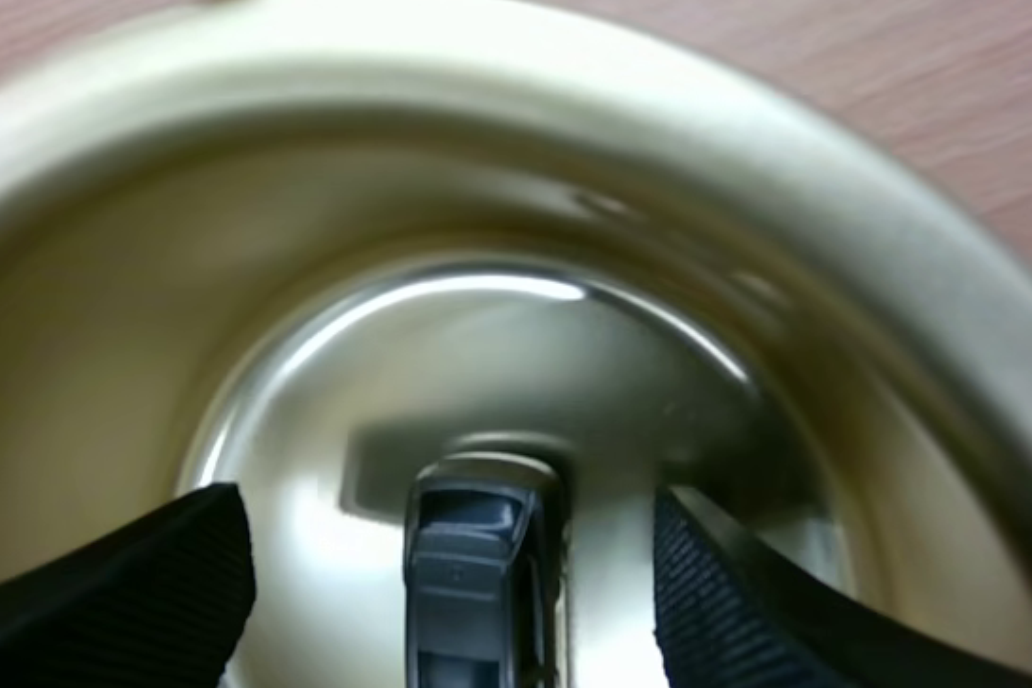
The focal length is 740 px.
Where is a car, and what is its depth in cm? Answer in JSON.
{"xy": [477, 611], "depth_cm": 11.3}
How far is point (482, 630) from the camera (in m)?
0.113
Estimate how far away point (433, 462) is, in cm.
13.3
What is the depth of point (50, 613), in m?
0.071
